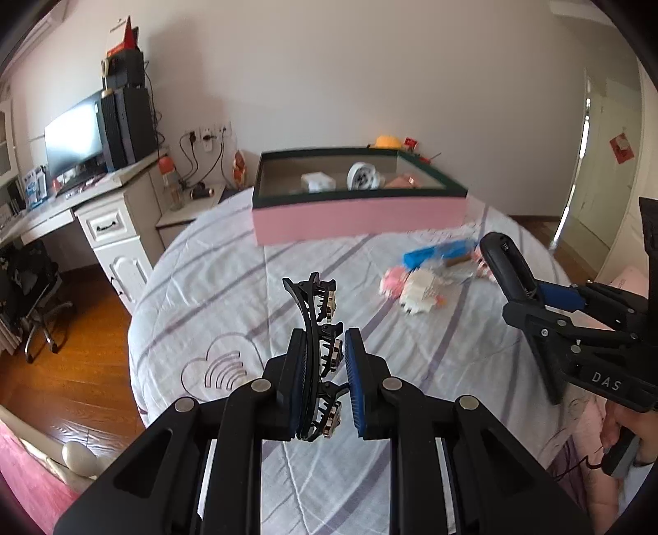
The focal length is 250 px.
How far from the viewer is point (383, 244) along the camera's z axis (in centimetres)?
28.7

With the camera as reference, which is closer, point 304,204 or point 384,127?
point 304,204

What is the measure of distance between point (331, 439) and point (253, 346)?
0.09 m

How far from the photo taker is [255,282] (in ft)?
0.77

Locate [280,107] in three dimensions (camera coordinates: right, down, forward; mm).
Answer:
(-218, -842, 1096)

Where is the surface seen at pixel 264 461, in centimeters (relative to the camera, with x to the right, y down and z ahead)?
(-3.4, 11.0, 11.3)

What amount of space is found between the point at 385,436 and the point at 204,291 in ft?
0.68

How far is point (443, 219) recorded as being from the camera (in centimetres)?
30.9

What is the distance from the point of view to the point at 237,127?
1.11 meters

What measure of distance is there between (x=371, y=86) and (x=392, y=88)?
12.5 cm

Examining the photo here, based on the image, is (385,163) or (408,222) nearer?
(408,222)

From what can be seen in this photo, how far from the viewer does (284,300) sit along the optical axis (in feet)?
0.71

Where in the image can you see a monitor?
[74, 136]

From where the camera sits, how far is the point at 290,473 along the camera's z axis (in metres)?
0.11

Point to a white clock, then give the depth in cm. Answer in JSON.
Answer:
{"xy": [362, 176], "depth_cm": 36.8}

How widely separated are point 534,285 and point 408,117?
4.817ft

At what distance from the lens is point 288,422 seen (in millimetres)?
66

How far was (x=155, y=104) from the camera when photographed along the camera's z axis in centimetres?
89.3

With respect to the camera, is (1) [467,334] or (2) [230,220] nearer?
(1) [467,334]
